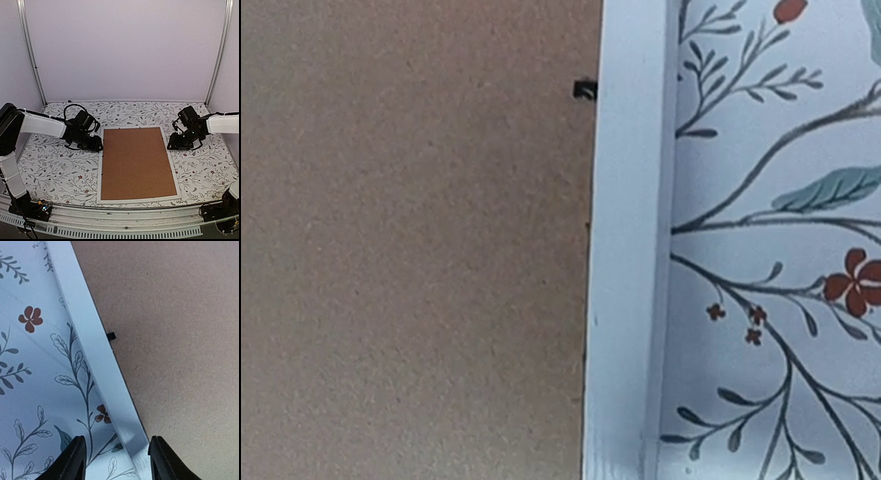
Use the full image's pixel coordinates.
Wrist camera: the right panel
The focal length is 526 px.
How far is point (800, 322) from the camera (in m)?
0.118
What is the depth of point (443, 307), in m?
0.133
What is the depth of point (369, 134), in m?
0.136
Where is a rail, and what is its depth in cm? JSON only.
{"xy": [630, 231], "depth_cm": 11.3}
